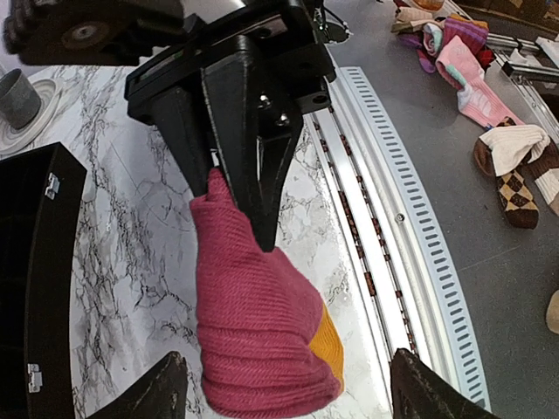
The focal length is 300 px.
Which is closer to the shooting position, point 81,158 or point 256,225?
point 256,225

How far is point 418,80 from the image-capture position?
0.44m

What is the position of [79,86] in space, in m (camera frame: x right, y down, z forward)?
(-0.407, -0.255, 0.449)

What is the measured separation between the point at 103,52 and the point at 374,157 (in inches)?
13.84

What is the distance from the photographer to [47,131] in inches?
16.01

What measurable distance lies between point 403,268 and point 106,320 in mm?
352

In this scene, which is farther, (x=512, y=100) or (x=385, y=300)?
(x=512, y=100)

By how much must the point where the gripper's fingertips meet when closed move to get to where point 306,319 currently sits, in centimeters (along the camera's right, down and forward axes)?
(0.8, -0.9, 2.7)

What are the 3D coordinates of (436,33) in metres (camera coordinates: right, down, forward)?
(0.273, -0.329, 0.416)

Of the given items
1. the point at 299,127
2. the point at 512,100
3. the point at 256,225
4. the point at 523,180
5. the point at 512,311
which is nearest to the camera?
the point at 256,225

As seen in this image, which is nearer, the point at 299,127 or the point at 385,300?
the point at 299,127

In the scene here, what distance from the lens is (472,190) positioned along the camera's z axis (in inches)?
14.09

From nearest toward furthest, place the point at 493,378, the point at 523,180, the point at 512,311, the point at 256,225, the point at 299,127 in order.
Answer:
the point at 256,225, the point at 299,127, the point at 493,378, the point at 512,311, the point at 523,180

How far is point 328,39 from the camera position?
0.48m

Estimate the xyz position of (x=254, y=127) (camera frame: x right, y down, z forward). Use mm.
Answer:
(-12, -34, 112)

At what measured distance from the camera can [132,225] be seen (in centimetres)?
33.6

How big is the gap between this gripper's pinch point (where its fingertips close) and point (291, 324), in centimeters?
1.7

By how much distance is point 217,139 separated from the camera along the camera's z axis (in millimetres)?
110

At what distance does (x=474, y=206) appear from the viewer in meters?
0.35

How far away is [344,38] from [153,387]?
58.8cm

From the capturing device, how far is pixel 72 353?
270 millimetres

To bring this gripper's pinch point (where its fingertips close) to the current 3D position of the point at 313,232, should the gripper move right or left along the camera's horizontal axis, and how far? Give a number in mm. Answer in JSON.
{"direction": "right", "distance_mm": 31}

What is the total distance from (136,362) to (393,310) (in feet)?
0.96

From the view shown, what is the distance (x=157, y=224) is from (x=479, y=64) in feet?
2.03

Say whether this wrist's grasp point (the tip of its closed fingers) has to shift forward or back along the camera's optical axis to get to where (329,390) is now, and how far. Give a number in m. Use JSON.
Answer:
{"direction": "forward", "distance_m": 0.019}

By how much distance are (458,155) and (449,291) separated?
0.20 meters

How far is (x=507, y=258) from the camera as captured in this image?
0.32m
